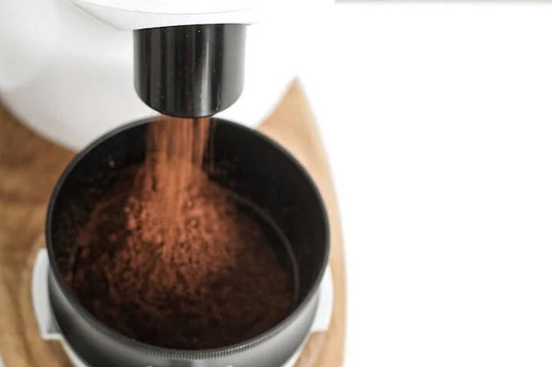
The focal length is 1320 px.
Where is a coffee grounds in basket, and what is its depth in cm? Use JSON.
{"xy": [179, 252], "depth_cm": 32.6}
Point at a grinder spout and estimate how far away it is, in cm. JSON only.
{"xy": [189, 68], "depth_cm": 26.2}
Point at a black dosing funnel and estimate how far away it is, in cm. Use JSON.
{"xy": [251, 185], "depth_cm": 33.6}
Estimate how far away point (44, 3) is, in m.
0.292
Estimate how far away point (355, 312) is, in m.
0.396
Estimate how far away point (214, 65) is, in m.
0.263
